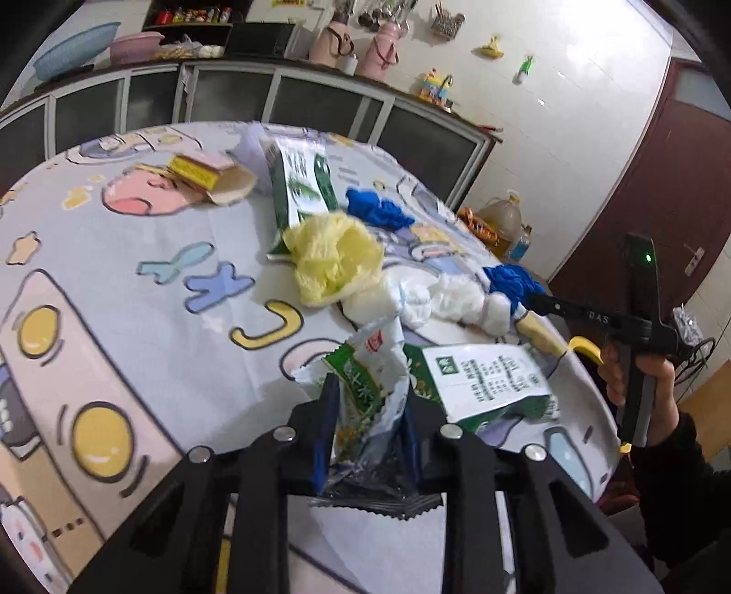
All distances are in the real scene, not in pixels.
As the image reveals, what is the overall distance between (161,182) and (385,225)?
0.930 ft

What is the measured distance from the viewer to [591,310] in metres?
0.188

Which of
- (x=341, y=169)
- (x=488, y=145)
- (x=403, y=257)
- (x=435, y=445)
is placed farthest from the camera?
(x=488, y=145)

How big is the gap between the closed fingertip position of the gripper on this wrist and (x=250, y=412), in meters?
0.065

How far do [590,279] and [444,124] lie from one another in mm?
1465

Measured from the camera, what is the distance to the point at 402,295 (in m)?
0.213

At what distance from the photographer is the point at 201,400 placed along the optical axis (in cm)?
12.8

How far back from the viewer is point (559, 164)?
140.6 centimetres

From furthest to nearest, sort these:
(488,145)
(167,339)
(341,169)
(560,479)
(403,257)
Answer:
(488,145) → (341,169) → (403,257) → (167,339) → (560,479)

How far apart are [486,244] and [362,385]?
1.501m

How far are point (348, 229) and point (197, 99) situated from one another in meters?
1.661

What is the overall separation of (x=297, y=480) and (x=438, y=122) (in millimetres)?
1349

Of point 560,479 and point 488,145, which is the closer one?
point 560,479

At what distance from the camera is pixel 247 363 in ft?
0.506

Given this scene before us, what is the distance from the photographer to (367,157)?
525 mm

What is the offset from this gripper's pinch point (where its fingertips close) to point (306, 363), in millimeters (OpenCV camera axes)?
(-37, -4, 39)

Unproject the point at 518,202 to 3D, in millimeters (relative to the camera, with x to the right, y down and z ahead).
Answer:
(995, -722, 1550)

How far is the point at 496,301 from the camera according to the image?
0.248 m

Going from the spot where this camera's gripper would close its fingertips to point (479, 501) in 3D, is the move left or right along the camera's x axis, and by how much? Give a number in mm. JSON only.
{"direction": "right", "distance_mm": 26}

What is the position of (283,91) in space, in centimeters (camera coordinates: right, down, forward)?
(-39.0, -105.1, 99.3)

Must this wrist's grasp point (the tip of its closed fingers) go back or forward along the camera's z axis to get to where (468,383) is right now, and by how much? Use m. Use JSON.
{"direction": "forward", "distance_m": 0.042}

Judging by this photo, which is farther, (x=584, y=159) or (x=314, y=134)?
(x=584, y=159)

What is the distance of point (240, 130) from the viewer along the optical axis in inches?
17.22

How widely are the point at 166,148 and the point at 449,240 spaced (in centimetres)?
47.0

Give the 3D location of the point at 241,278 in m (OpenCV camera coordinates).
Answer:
(-0.094, -0.026, 0.198)

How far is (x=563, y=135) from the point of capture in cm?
125.8

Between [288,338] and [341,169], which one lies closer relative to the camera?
[288,338]
